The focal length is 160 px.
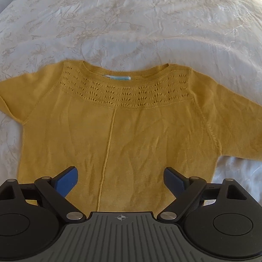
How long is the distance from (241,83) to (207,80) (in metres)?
0.131

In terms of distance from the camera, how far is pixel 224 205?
63 millimetres

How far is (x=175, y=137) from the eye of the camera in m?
0.285

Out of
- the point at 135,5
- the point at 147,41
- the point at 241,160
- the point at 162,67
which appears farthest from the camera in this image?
the point at 135,5

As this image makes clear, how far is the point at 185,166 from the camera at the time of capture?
0.883ft

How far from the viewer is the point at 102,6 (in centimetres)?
43.5

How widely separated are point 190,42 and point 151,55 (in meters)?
0.137

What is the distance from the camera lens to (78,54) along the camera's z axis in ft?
1.251

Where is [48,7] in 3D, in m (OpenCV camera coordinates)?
(-0.351, -0.549, 0.464)

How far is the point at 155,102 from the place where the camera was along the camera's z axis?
30.5 cm

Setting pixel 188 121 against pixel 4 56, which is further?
pixel 4 56

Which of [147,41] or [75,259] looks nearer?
[75,259]

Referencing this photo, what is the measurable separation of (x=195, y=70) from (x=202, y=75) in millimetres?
22

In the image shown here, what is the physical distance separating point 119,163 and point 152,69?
0.687 ft

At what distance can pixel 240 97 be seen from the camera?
0.969 ft

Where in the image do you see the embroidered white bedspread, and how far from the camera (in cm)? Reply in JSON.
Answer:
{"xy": [123, 32], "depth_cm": 39.0}

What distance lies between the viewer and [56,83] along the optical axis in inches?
13.11

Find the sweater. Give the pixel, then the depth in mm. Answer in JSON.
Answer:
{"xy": [123, 126], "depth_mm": 298}

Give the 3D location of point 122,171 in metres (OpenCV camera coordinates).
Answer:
(-0.015, 0.072, 0.276)
